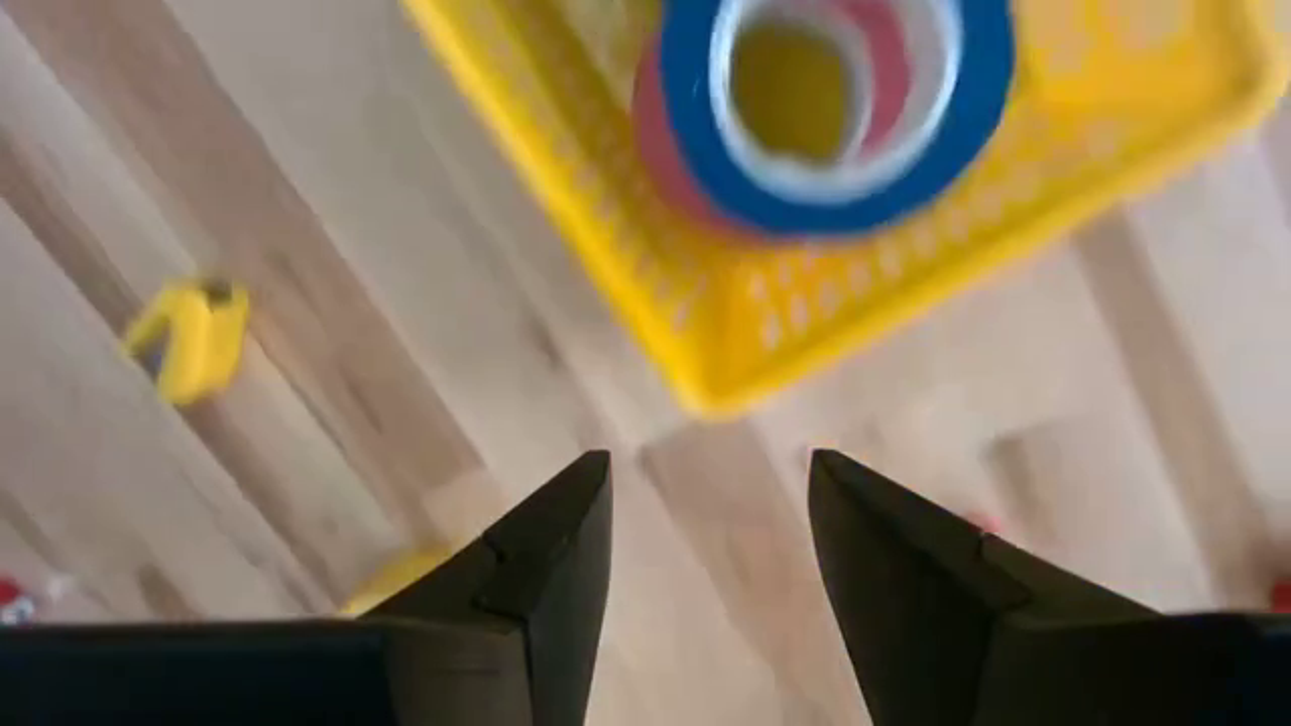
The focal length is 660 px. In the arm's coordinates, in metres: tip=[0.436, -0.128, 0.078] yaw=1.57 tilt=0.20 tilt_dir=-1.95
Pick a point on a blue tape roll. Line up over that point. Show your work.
Blue tape roll: at (787, 218)
Going straight down, the gripper lands at: (728, 427)
Error right in the image ≈ 0.009 m
Error up in the image ≈ 0.040 m
Image right, in the arm's axes = (cos(yaw), sin(yaw)) = (cos(1.57), sin(1.57)) = (0.001, 1.000)
Image up, in the arm's axes = (-sin(yaw), cos(yaw)) = (-1.000, 0.001)
Move = error right × image right + error up × image up = 0.009 × (0.001, 1.000) + 0.040 × (-1.000, 0.001) = (-0.040, 0.009) m
New position = tip + move = (0.436, -0.128) + (-0.040, 0.009) = (0.396, -0.119) m
Distance to move = √((-0.040)² + 0.009²) = 0.041 m
Already lined up (within 0.02 m)? 0.041 ≥ 0.02, so no
